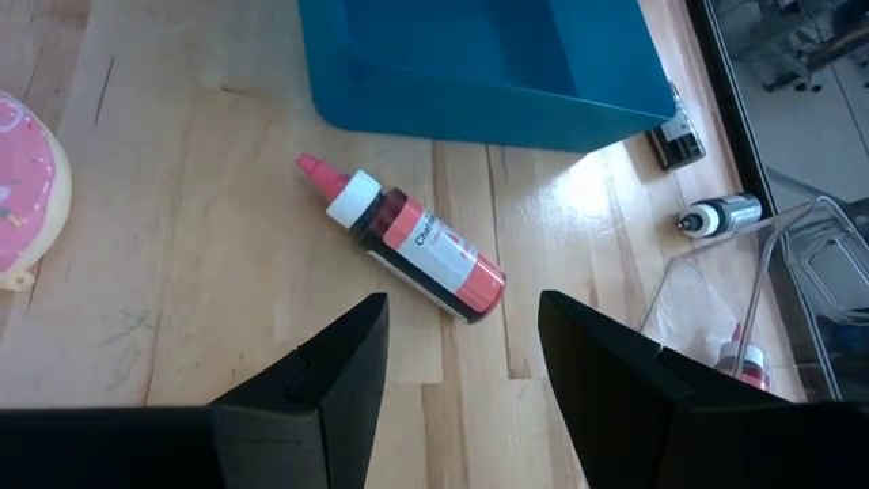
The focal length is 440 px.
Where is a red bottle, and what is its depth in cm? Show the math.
Location: (405, 237)
Opposite edges: (300, 156), (495, 306)
Size in pixels = √((495 - 300)² + (306 - 156)²) = 246 px
Real size ≈ 11.8 cm
Distance from the camera = focal length · real size / size in pixels = 440 · 11.8 / 246 = 21.1 cm
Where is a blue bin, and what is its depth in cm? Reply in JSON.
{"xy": [532, 74], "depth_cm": 35.2}
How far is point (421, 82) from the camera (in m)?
0.203
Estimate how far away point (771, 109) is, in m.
2.876
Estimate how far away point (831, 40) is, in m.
2.723
